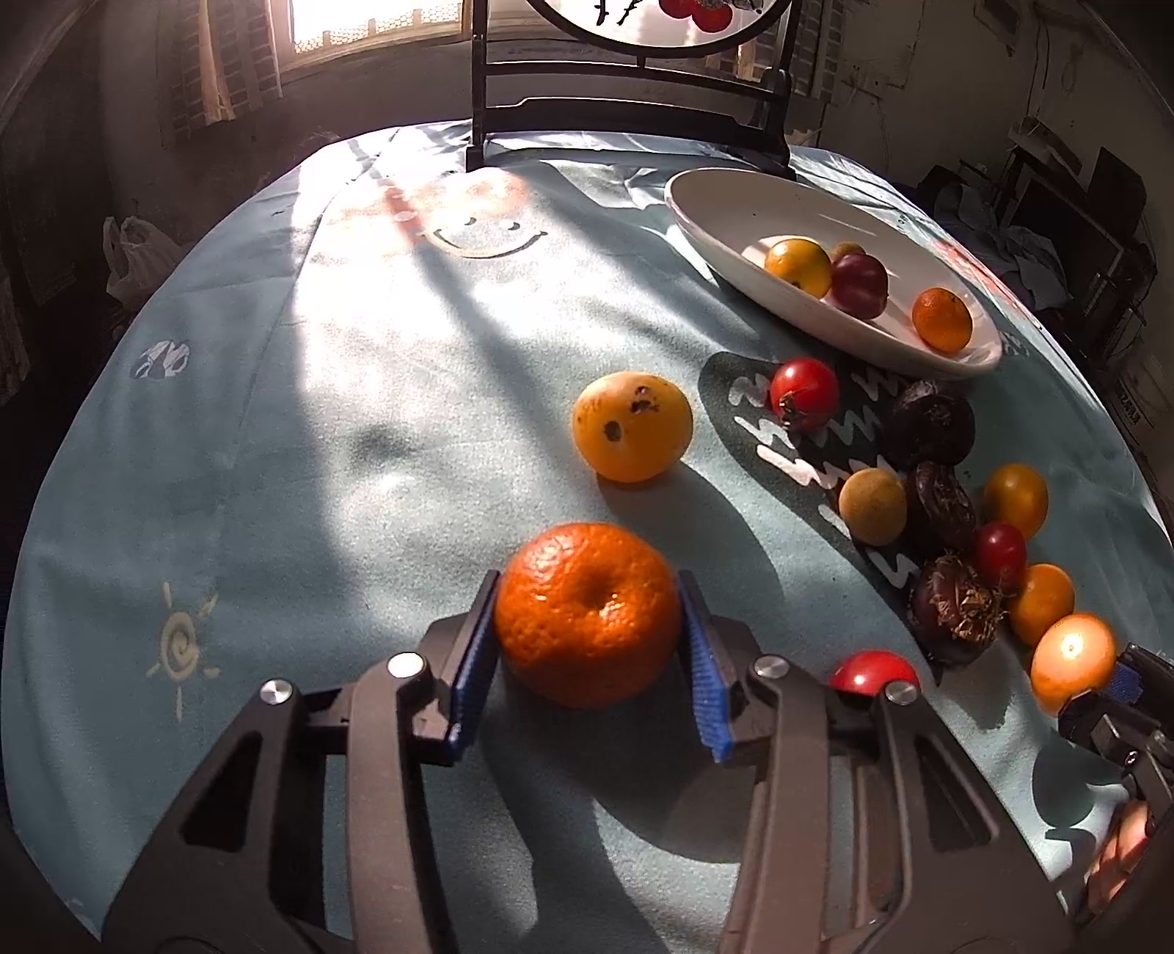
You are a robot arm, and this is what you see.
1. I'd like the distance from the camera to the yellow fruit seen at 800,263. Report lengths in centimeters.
19.6 centimeters.
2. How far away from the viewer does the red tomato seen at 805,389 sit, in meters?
0.163 meters.
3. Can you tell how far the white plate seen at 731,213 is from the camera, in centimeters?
29.6 centimeters.
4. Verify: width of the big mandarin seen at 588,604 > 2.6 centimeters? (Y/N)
Y.
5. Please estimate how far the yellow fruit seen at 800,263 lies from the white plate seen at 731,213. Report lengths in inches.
5.3 inches.
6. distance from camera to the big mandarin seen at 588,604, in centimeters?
9.3 centimeters.
